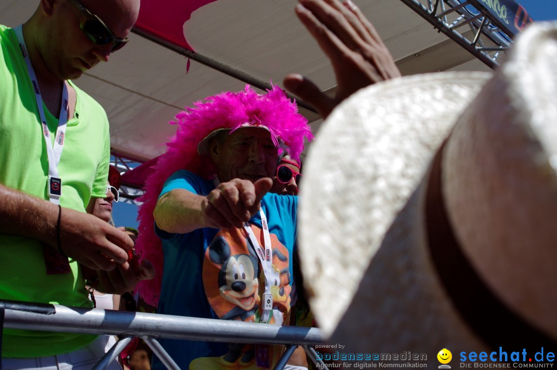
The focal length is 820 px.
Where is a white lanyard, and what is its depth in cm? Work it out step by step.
Location: (45, 128)
Opposite edges: (20, 25), (58, 202)
Size in the image = sqrt((58 - 20)^2 + (202 - 25)^2) = 181 px
Real size: about 32.1 cm
Depth = focal length * real size / size in the image = 820 * 32.1 / 181 = 145.4 cm
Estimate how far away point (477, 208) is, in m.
0.835
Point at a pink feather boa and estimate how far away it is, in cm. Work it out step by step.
Location: (190, 160)
Opposite edges: (137, 291), (274, 86)
Size in the image = sqrt((274 - 137)^2 + (291 - 86)^2) = 247 px
Real size: about 60.3 cm
Depth = focal length * real size / size in the image = 820 * 60.3 / 247 = 200.2 cm
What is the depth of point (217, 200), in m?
1.410
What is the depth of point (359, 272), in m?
0.918
